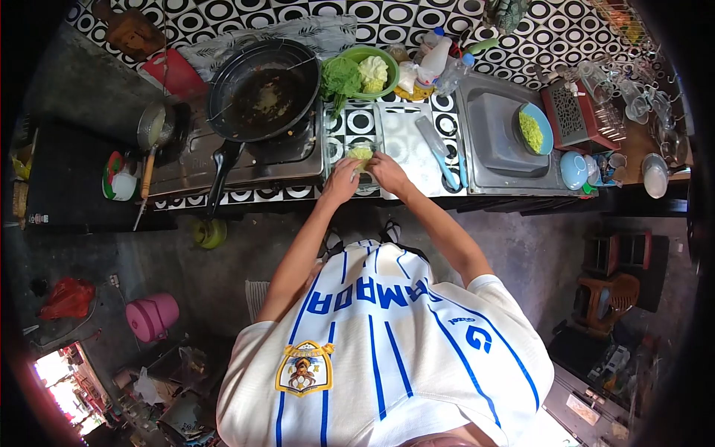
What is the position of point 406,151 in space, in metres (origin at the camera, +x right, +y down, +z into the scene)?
(0.162, -0.210, 0.705)

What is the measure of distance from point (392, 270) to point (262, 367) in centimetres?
28.6

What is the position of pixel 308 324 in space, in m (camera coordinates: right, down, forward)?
(-0.063, 0.141, 0.272)

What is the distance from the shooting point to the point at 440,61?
1.740 feet

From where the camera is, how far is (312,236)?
500mm

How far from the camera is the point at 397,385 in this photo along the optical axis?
0.171m

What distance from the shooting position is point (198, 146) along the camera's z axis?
787mm

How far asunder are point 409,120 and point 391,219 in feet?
2.944

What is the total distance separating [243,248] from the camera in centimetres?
156.3

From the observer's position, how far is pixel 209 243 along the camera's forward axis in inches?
50.93

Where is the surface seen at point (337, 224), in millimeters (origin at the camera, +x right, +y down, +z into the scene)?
(-120, 56, 1517)

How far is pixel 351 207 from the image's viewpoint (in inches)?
60.96

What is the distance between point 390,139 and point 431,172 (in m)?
0.168

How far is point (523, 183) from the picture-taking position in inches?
29.01

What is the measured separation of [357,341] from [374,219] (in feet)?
4.316

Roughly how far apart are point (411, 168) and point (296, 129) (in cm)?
37.4

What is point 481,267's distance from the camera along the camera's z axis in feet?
1.245

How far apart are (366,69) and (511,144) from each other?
59.7cm
